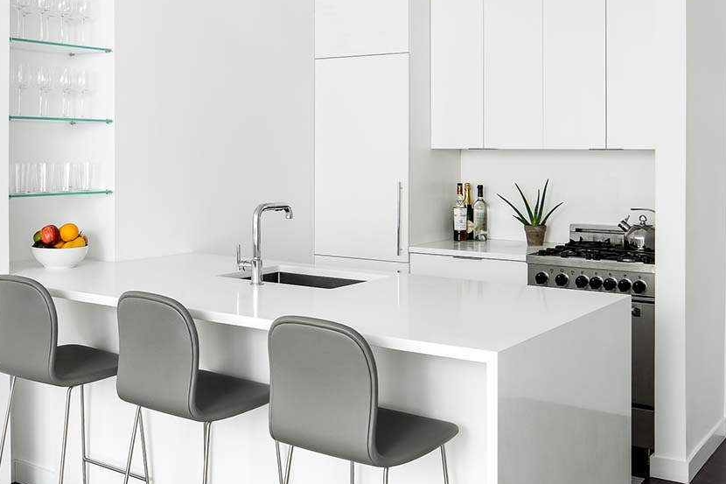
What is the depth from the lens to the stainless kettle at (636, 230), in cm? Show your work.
Edges: (638, 207), (638, 252)
True size across the line of sight ≈ 23.1 cm
Apparent size = 252 - 207 = 45 px
Focal length ≈ 920 px
Depth = focal length · true size / apparent size = 920 · 23.1 / 45 = 472.3 cm
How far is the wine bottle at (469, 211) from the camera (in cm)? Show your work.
Edges: (467, 181), (470, 240)
True size across the line of sight ≈ 35.3 cm
Apparent size = √((470 - 467)² + (240 - 181)²) = 59 px
Depth = focal length · true size / apparent size = 920 · 35.3 / 59 = 550.4 cm
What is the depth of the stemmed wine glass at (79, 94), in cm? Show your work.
Edges: (84, 71), (79, 118)
True size across the line of sight ≈ 21.6 cm
Apparent size = √((84 - 79)² + (118 - 71)²) = 47 px
Depth = focal length · true size / apparent size = 920 · 21.6 / 47 = 422.8 cm
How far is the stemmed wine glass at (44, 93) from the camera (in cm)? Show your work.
Edges: (44, 69), (45, 116)
True size across the line of sight ≈ 20.7 cm
Apparent size = √((45 - 44)² + (116 - 69)²) = 47 px
Depth = focal length · true size / apparent size = 920 · 20.7 / 47 = 405.2 cm
